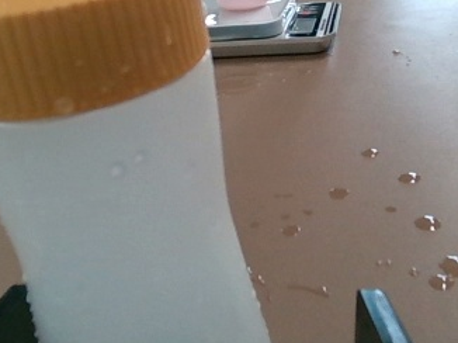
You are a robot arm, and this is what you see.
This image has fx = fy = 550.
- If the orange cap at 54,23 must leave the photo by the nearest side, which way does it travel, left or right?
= left
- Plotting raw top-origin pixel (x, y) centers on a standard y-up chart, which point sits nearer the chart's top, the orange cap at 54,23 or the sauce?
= the sauce
